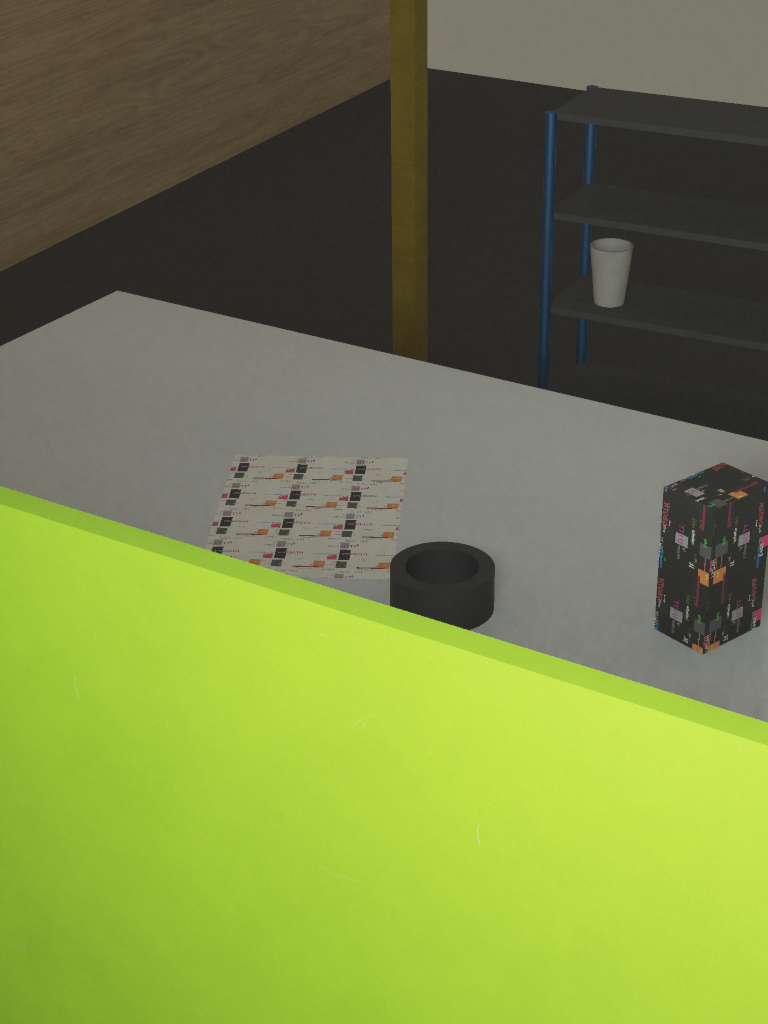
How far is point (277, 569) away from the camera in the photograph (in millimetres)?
1991

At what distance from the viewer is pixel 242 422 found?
2.331 meters

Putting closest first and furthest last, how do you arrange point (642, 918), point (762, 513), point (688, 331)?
point (642, 918), point (762, 513), point (688, 331)

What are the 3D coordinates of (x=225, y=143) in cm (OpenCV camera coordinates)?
(-49.2, -114.4, 575.0)

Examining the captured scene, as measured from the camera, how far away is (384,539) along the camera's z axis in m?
2.050

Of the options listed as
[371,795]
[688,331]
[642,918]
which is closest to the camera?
[642,918]

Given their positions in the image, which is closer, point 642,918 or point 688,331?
point 642,918

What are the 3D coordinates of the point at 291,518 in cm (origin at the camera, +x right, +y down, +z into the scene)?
(-10.5, 0.7, 209.7)

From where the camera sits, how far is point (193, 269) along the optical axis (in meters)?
4.889

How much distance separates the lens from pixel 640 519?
2.087 m

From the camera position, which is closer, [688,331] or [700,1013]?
[700,1013]

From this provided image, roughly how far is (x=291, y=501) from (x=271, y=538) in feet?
0.301

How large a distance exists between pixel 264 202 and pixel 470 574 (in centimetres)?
362.2

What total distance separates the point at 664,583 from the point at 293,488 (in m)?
0.512

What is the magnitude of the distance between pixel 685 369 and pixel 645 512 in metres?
2.218

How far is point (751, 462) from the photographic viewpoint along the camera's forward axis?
221.4 centimetres

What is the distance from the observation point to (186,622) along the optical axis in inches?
45.77

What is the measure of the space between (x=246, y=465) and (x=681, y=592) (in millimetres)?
620

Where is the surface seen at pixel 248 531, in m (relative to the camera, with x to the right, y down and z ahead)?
(-0.151, 0.022, 2.070)

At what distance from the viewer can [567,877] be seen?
107.4 centimetres

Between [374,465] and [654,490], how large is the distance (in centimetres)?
33.4

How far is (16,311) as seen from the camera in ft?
15.185

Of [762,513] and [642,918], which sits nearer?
[642,918]
